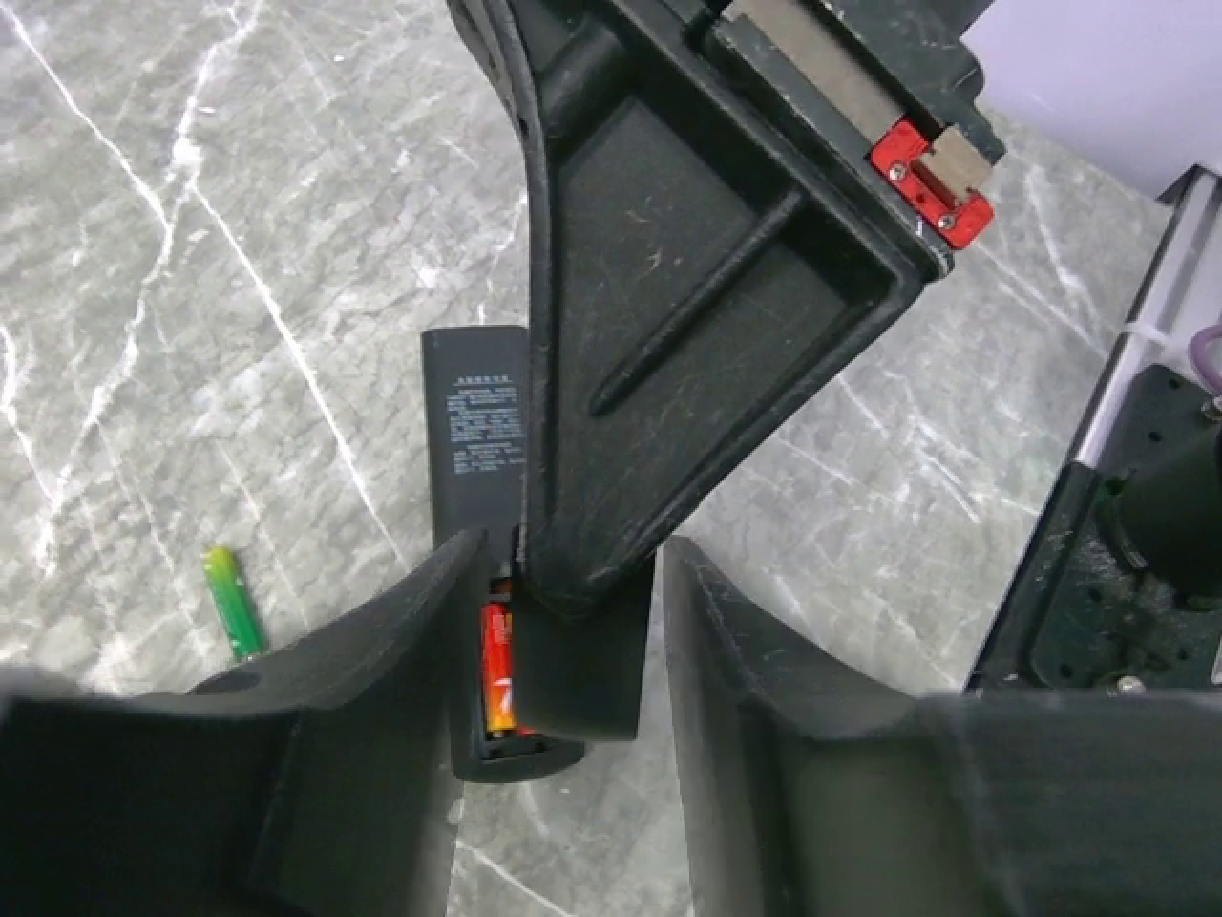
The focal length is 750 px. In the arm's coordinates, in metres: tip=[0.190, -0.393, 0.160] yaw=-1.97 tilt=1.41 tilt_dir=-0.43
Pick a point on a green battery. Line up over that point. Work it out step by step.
Green battery: at (235, 606)
Spot straight below the gripper: (578, 552)
Gap right in the image ~ -0.106 m
Gap up in the image ~ 0.027 m, ignoring height (the point only appears below the landing spot because of the viewpoint)
Image right, in the arm's axes = (cos(yaw), sin(yaw)) = (cos(-1.97), sin(-1.97)) = (-0.389, -0.921)
Image up, in the arm's axes = (-sin(yaw), cos(yaw)) = (0.921, -0.389)
Move = gap right * image right + gap up * image up = -0.106 * (-0.389, -0.921) + 0.027 * (0.921, -0.389) = (0.066, 0.087) m
Target = tip + move = (0.190, -0.393) + (0.066, 0.087) = (0.256, -0.306) m
Length of the move = sqrt(0.066**2 + 0.087**2) = 0.109 m
Lined up already (within 0.02 m)? 0.109 >= 0.02, so no
